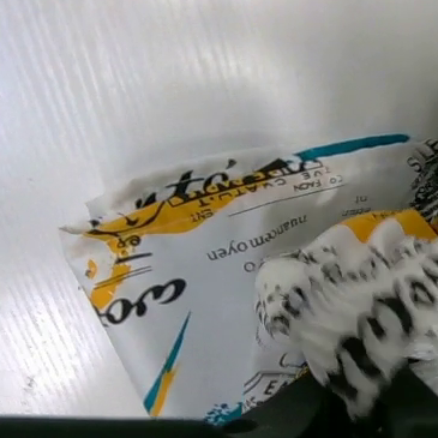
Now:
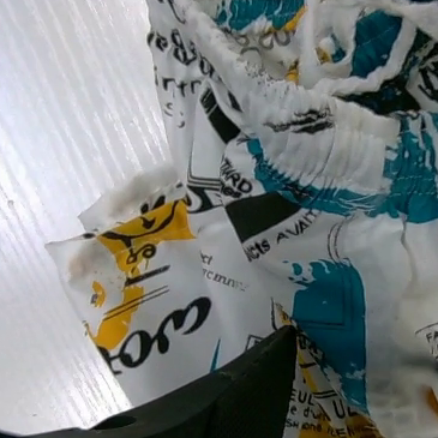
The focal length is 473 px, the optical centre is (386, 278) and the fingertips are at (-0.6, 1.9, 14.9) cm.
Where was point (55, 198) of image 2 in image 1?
[67, 186]
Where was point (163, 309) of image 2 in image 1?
[145, 283]
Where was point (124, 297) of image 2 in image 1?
[112, 272]
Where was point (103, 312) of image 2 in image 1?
[94, 283]
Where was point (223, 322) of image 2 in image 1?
[196, 299]
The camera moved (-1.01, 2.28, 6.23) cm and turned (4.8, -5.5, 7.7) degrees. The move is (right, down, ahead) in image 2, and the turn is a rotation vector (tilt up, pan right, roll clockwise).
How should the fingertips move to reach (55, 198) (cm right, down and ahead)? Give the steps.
Match in image 1: (67, 186)
Lens distortion: small
With the camera's turn undone = (67, 186) rotated by (-4.8, 5.5, -7.7) degrees = (125, 268)
Disparity in x = 125 − 55 = 70 px
Pixels from centre = 125 − 386 = -261 px
Depth = (focal length × move right − pixels from centre × move ahead) ÷ disparity = (473 × (-1.01) − (-261) × 6.23) ÷ 70 = (-477.73 − (-1626.03)) ÷ 70 = 1148.3 ÷ 70 = 16.4 cm
Right of the camera = (x − centre x) × depth ÷ focal length = (55 − 386) × 16.4 ÷ 473 = -11.5 cm
Down from the camera = (y − centre y) × depth ÷ focal length = (198 − 278) × 16.4 ÷ 473 = -2.8 cm
Offset = (right, down, depth) − fingertips = (-11.5, -2.8, 16.4) − (-0.6, 1.9, 14.9) = (-10.9, -4.7, 1.5) cm
Would closing now pinch that exact spot? no
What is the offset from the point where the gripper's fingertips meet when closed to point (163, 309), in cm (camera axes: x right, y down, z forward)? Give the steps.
Match in image 1: (145, 283)
Lens distortion: small
With the camera's turn undone = (145, 283) rotated by (-4.8, 5.5, -7.7) degrees = (203, 350)
Disparity in y = 350 − 309 = 41 px
Pixels from centre = 350 − 278 = 72 px
Depth = (focal length × move down − pixels from centre × move ahead) ÷ disparity = (473 × 2.28 − 72 × 6.23) ÷ 41 = (1078.44 − 448.56) ÷ 41 = 629.88 ÷ 41 = 15.4 cm
Right of the camera = (x − centre x) × depth ÷ focal length = (163 − 386) × 15.4 ÷ 473 = -7.3 cm
Down from the camera = (y − centre y) × depth ÷ focal length = (309 − 278) × 15.4 ÷ 473 = 1.0 cm
Offset = (right, down, depth) − fingertips = (-7.3, 1.0, 15.4) − (-0.6, 1.9, 14.9) = (-6.7, -0.9, 0.5) cm
Would closing now pinch that exact spot? no
